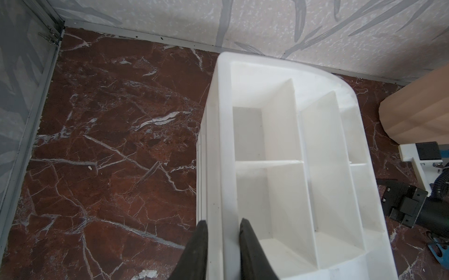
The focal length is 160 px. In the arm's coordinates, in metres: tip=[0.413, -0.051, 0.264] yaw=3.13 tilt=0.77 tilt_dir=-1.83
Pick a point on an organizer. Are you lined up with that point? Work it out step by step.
Organizer: at (226, 97)
Where the gripper would land, going straight down: (223, 227)
Offset right in the picture ≈ -0.002 m
Offset up in the picture ≈ 0.073 m
Picture right, in the arm's axes = (cos(yaw), sin(yaw)) = (cos(3.13), sin(3.13)) = (-1.000, 0.012)
Picture up, in the arm's axes = (-sin(yaw), cos(yaw)) = (-0.012, -1.000)
Move = offset right × picture right + offset up × picture up = -0.002 × (-1.000, 0.012) + 0.073 × (-0.012, -1.000) = (0.001, -0.073) m
Target = tip + move = (0.413, -0.051) + (0.001, -0.073) = (0.414, -0.124) m
Distance to move = √(0.001² + (-0.073)²) = 0.073 m
Lined up (within 0.02 m)? 0.073 ≥ 0.02, so no
